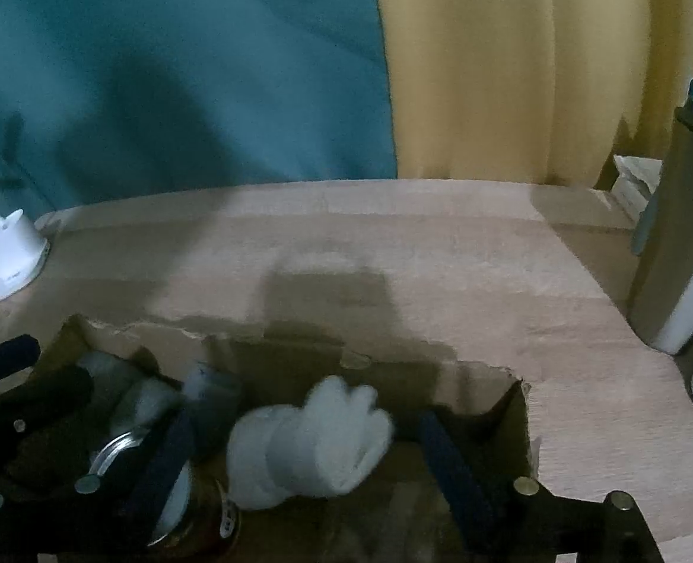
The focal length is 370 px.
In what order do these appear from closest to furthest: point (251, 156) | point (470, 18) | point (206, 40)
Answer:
point (470, 18)
point (206, 40)
point (251, 156)

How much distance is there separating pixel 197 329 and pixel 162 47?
28.0 cm

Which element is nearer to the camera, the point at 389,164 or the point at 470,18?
the point at 470,18

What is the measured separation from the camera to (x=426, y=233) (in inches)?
12.20

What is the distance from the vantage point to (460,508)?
0.07 metres

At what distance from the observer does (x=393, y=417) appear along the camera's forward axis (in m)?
0.16

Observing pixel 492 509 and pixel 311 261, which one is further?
pixel 311 261

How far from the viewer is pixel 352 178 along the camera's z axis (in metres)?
0.40

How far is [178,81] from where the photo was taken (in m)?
0.31

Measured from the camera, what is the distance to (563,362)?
0.20 metres

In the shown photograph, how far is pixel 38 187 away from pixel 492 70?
0.63 meters

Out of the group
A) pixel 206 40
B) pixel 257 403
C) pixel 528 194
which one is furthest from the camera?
pixel 528 194

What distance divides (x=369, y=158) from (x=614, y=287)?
0.880ft

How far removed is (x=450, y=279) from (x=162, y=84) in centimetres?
33.9

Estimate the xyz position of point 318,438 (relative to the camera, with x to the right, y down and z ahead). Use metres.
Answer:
(-0.009, 0.055, 0.121)

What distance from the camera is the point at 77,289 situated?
1.033 ft

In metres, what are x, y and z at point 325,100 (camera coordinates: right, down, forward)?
(-0.017, -0.176, 0.325)

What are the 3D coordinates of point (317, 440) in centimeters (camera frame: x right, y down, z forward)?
(-1.0, 5.6, 12.0)

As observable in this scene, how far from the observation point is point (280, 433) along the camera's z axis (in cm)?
13.4

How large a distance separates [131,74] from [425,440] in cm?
41.5

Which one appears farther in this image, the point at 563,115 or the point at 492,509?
the point at 563,115

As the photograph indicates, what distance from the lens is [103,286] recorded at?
0.31m

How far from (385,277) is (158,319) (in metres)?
0.19
